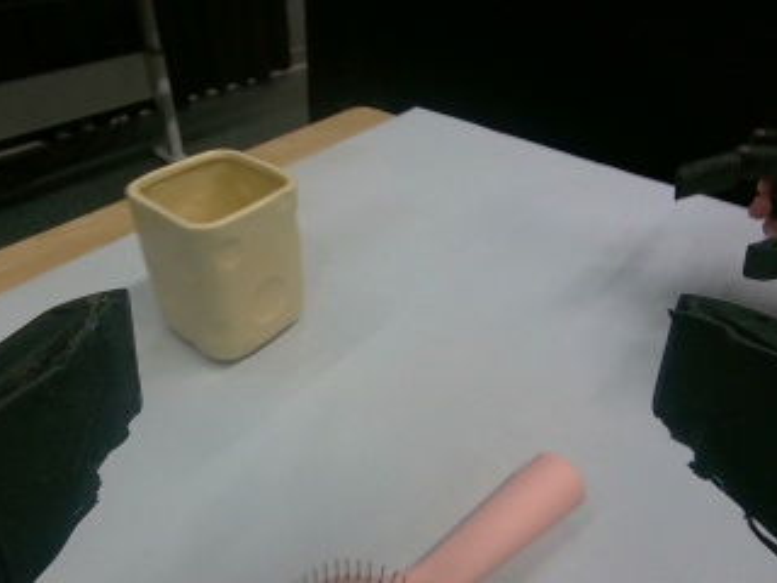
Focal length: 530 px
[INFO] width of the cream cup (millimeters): 97
